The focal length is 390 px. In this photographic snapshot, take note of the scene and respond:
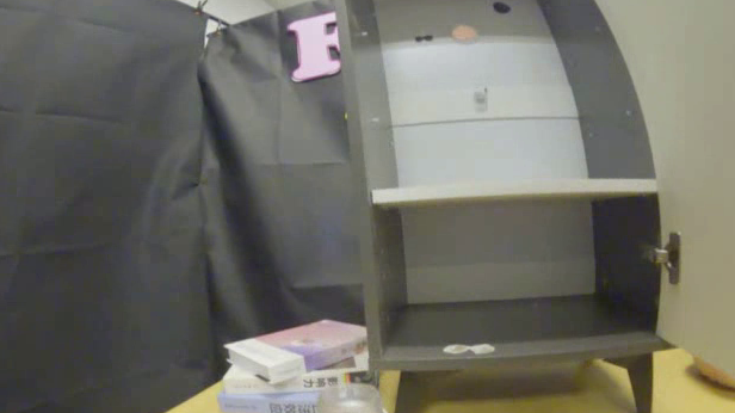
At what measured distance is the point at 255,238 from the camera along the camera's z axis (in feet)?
3.685

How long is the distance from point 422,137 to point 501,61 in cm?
25.9

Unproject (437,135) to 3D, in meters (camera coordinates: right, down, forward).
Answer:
(0.134, -0.158, 0.717)

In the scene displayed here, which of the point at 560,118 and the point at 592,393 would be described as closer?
the point at 592,393

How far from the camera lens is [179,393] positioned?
0.891m

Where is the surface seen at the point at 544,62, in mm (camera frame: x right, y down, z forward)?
(368, -354, 687)

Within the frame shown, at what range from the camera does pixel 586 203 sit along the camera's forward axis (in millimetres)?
636

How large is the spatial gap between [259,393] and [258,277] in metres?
0.617

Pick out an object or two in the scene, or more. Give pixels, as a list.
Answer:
- dark cabinet [495,182]

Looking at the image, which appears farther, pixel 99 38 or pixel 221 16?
pixel 221 16

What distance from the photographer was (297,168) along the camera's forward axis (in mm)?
1155

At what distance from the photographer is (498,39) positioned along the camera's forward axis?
70.9 centimetres

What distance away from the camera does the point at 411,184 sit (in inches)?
28.36

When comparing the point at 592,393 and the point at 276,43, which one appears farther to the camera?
the point at 276,43

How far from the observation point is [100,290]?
784 mm

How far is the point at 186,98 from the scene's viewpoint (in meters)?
1.254

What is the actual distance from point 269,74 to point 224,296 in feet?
2.990

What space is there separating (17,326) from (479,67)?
3.861 feet
